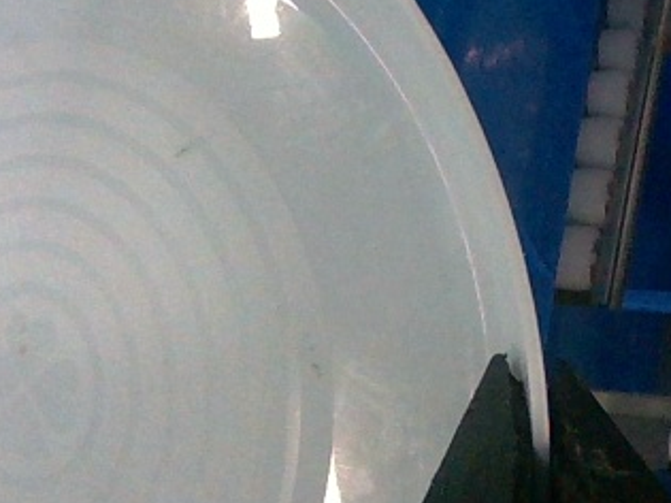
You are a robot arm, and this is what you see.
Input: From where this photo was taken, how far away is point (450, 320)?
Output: about 4.0 in
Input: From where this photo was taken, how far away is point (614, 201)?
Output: about 17.6 in
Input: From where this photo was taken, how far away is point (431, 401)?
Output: about 4.1 in
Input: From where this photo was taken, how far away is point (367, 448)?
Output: about 4.4 in
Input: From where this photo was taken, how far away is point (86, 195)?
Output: about 5.4 in
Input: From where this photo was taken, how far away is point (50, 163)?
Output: about 5.5 in
